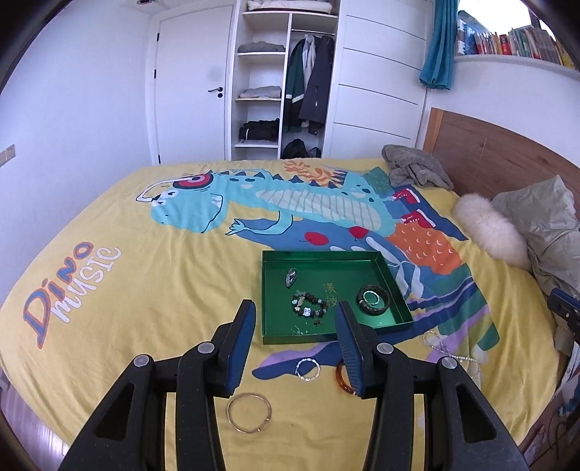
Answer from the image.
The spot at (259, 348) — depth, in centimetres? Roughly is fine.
The camera is 36 cm from the spot at (259, 348).
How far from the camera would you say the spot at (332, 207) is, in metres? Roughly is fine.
I'd estimate 0.76 m.
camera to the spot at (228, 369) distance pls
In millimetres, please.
69 mm, roughly.
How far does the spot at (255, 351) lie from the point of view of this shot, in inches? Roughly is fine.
Around 14 in.
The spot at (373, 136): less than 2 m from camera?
yes
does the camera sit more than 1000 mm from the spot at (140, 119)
yes
